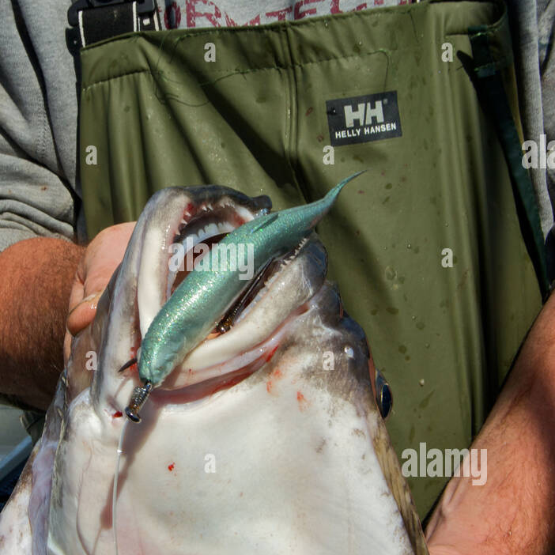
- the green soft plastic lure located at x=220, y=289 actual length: 5.5 in
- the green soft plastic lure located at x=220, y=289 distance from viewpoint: 17.2 in
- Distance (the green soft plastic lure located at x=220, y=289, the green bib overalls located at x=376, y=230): 13.1 in
